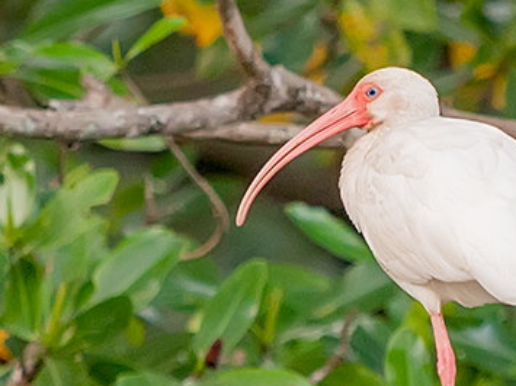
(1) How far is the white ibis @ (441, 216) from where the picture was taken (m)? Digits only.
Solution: 1.18
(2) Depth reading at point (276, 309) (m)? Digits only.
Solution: 1.64
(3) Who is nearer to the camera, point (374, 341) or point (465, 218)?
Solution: point (465, 218)
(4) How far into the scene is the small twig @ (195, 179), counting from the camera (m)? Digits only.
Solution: 1.64
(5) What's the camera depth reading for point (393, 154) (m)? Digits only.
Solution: 1.21
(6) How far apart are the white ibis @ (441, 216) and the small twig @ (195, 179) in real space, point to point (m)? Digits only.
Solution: 0.52
